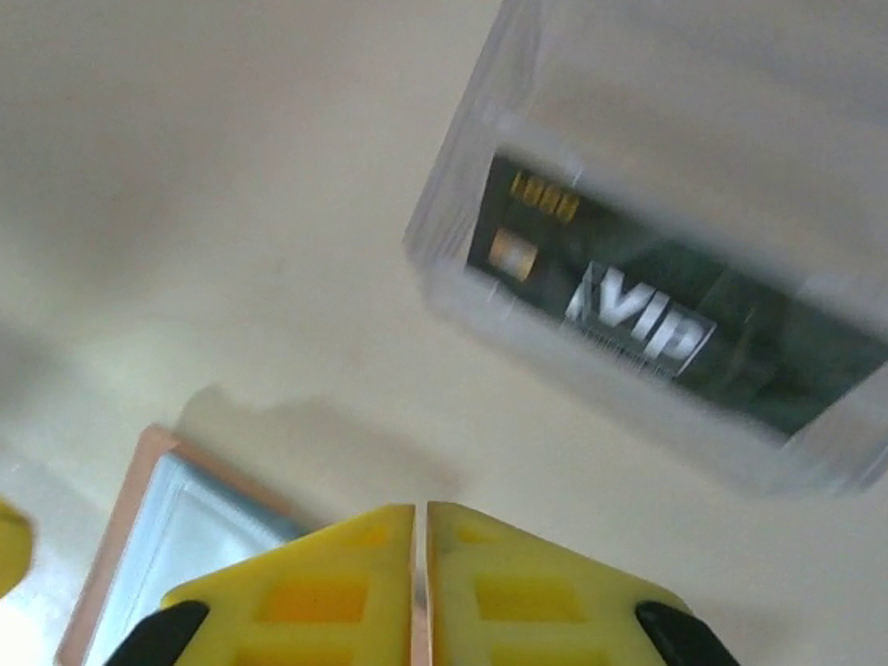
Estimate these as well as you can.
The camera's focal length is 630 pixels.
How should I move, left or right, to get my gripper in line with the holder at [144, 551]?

left

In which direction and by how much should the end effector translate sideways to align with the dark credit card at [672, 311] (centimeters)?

right by 5 centimeters

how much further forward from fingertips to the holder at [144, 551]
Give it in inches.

approximately 3 inches

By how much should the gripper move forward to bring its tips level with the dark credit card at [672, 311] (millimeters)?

approximately 52 millimeters

